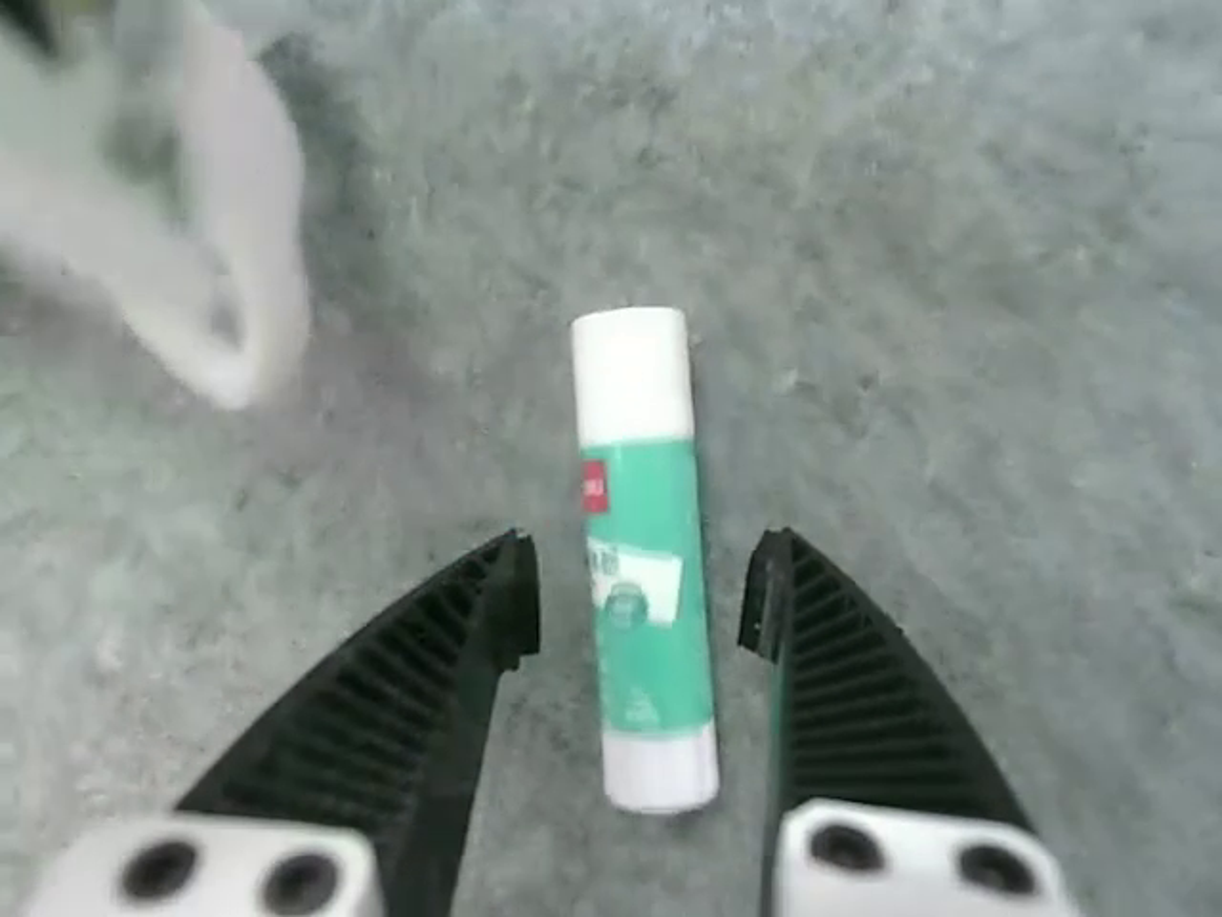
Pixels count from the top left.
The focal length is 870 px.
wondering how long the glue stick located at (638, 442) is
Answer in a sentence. It's about 0.085 m long.
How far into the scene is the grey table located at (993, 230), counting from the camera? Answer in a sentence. That's 0.148 m.
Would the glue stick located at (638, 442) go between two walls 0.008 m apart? Nope
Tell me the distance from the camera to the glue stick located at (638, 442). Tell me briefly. Depth: 0.145 m.
